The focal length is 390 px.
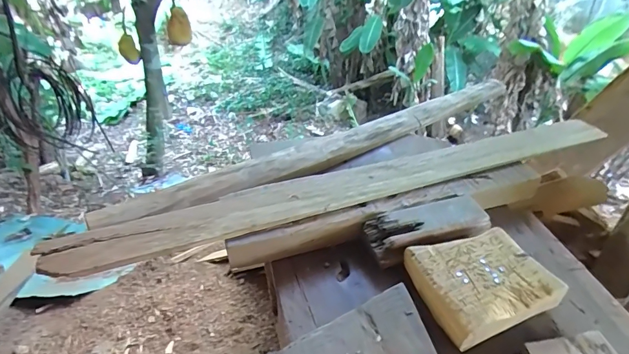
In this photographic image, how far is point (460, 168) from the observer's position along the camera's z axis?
1.888 feet

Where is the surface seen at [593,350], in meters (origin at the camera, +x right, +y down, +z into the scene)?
(0.271, 0.168, 0.379)

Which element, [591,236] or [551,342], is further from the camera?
[591,236]

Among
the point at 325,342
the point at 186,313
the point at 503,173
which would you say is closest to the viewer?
the point at 325,342

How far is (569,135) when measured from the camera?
649 millimetres

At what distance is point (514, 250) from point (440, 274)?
0.320 ft

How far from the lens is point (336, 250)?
19.69 inches

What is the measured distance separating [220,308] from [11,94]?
6.032 ft

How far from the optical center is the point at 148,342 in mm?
1266

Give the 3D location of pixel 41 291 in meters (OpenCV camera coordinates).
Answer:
(-1.117, 0.467, 1.600)

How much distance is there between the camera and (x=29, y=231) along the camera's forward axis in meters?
2.139

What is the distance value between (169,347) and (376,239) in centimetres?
104.0

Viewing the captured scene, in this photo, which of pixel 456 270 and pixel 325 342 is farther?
pixel 456 270

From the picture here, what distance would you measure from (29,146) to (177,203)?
2.362 meters

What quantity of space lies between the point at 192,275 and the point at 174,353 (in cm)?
45.4

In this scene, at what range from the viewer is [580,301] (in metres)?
0.448

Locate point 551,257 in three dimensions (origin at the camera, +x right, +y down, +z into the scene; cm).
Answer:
(31.1, 10.6, 51.4)

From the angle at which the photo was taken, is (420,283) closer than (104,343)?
Yes

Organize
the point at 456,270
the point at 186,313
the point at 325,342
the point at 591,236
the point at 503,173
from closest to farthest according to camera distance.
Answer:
the point at 325,342 → the point at 456,270 → the point at 503,173 → the point at 591,236 → the point at 186,313

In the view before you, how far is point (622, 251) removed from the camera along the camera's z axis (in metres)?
0.661

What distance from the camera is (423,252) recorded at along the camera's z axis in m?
0.453

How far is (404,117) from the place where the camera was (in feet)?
2.477

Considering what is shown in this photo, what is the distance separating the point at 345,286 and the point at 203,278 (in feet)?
4.303
